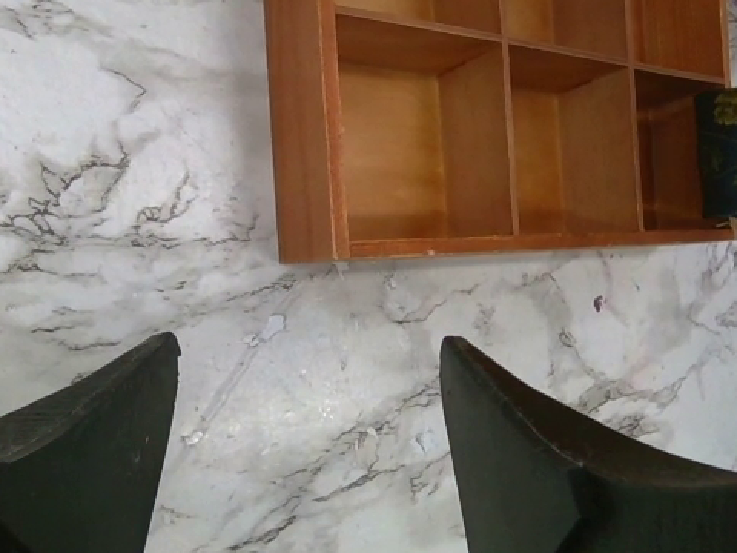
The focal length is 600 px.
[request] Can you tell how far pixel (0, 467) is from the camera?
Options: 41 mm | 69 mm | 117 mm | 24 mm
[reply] 69 mm
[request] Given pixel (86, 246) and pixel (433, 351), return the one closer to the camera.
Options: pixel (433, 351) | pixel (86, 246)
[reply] pixel (86, 246)
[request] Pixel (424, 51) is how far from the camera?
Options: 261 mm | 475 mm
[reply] 261 mm
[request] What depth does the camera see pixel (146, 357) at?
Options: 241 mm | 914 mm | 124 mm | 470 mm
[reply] 124 mm
